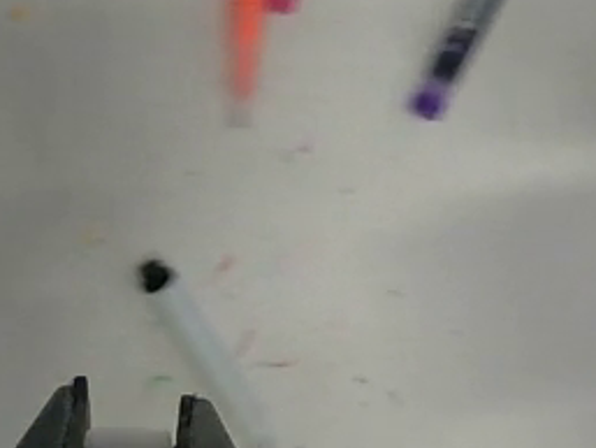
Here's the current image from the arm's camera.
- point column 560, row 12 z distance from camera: 33.4 centimetres
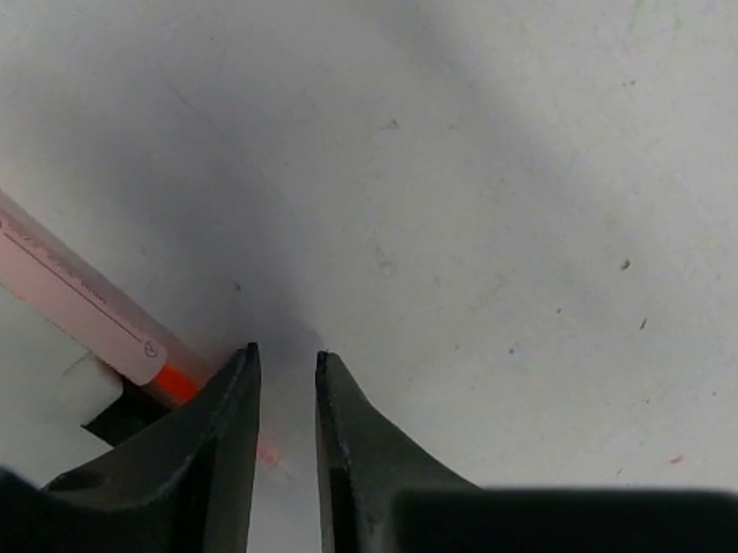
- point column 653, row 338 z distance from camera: 20.7 centimetres
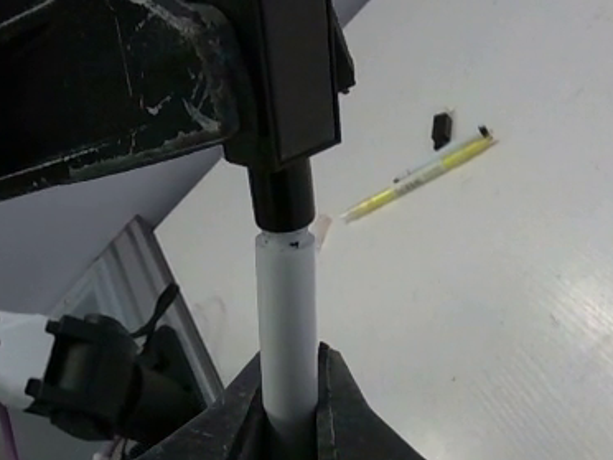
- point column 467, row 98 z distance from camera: 56.5 centimetres
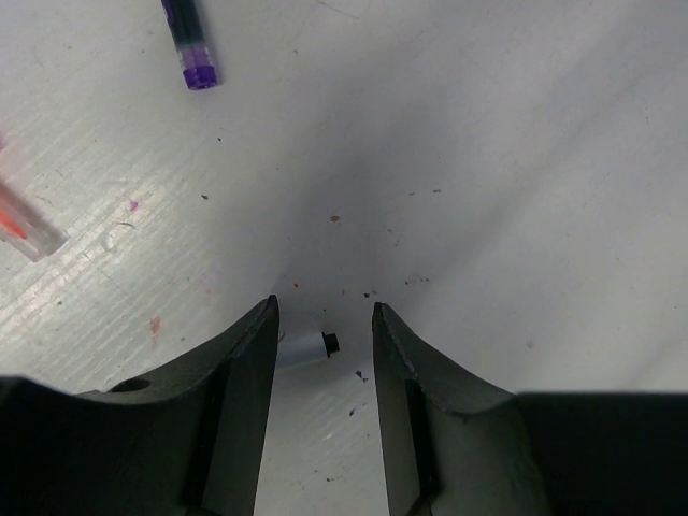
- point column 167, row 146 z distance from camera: 13.5 centimetres
